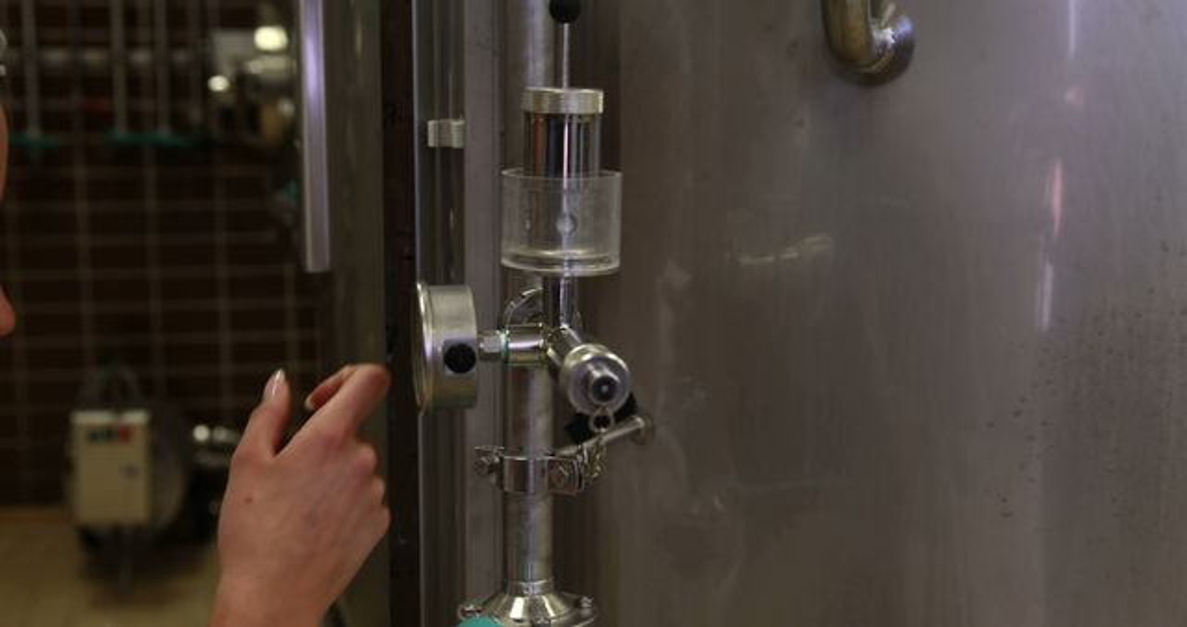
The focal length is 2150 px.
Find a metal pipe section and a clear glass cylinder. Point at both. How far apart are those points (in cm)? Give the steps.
Metal pipe section: pixel (533, 505), depth ≈ 164.5 cm
Clear glass cylinder: pixel (562, 223), depth ≈ 155.0 cm
Difference in the image plane ≈ 21.3 cm
Depth difference = 164.5 - 155.0 = 9.5 cm
Straight-line distance = √(difference in the image plane² + depth difference²) = √(21.3² + 9.5²) = 23.3 cm
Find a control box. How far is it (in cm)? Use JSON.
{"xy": [112, 468], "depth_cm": 382.2}
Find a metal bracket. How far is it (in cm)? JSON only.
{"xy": [559, 462], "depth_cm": 163.0}
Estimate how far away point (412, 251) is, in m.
1.949
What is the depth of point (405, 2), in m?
1.922
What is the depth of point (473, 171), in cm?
182.6
